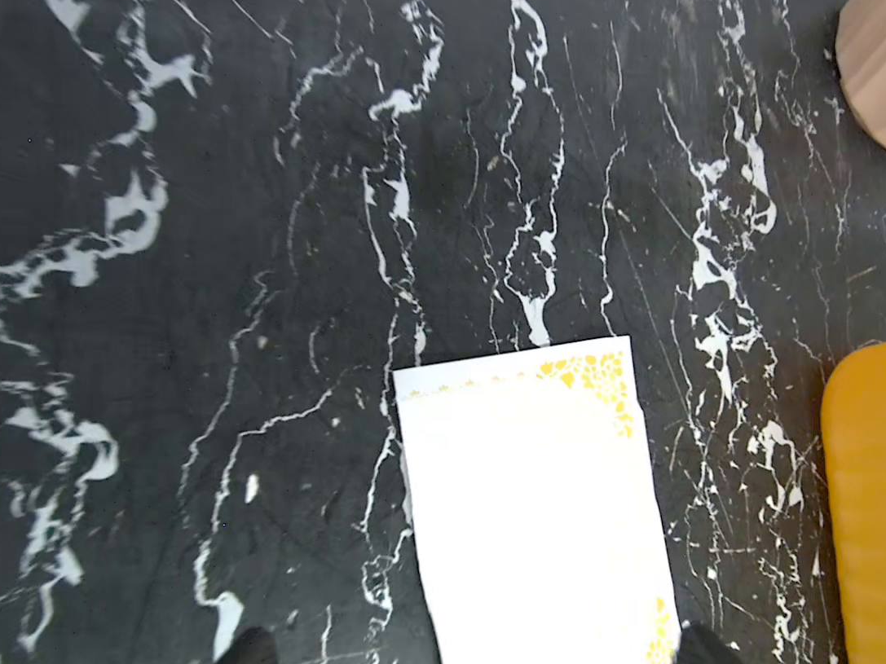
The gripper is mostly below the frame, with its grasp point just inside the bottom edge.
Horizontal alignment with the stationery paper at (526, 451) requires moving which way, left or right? right
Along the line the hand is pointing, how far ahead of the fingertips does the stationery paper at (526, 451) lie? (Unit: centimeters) 11.0
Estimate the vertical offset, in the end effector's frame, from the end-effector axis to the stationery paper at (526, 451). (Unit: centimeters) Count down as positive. 4.1
